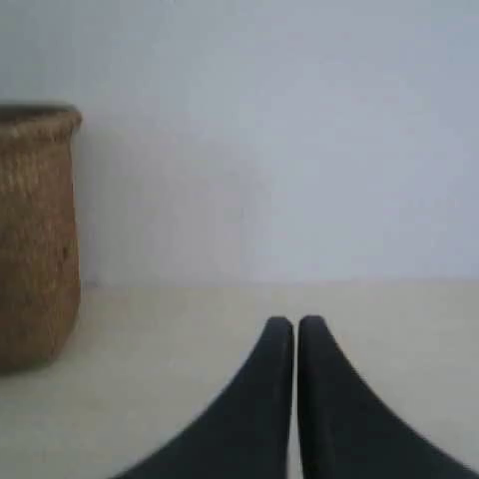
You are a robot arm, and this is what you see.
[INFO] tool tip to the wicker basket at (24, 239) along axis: 331 millimeters.
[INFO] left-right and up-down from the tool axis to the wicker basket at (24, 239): 256 millimeters left / 109 millimeters down.
